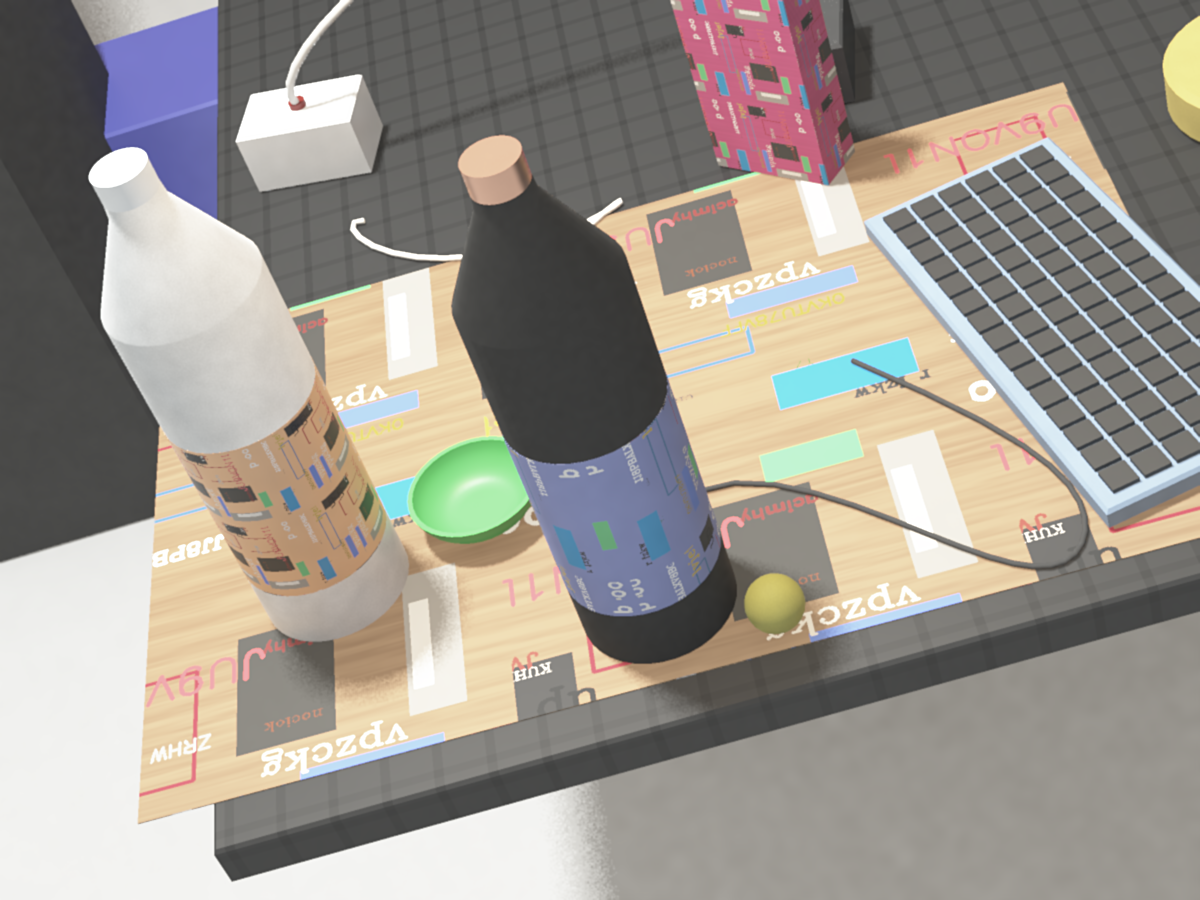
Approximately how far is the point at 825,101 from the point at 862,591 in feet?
1.22

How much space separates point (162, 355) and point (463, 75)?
1.946 ft

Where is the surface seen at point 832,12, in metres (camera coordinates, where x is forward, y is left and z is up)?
(1.467, -0.157, 0.295)

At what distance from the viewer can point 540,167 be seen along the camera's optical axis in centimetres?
151.5

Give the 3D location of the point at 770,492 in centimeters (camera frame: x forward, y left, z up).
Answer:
(123.0, -9.6, -2.4)

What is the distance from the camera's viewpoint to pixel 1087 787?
2039 millimetres

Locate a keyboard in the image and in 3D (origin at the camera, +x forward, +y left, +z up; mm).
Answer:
(1064, 320), at (1243, -265, 74)

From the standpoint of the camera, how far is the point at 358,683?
121.2 centimetres

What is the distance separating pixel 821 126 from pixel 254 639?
48.2 cm

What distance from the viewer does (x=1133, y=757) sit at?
6.721 ft

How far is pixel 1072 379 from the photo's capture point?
1.21m

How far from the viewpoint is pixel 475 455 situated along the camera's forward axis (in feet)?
4.25

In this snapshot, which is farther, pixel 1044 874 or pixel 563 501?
pixel 1044 874

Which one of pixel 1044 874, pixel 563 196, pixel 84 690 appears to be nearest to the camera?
pixel 563 196

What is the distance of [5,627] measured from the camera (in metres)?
2.61

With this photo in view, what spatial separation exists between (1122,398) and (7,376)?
163.3cm

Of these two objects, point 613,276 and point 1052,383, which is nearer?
point 613,276

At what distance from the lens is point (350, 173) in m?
1.57
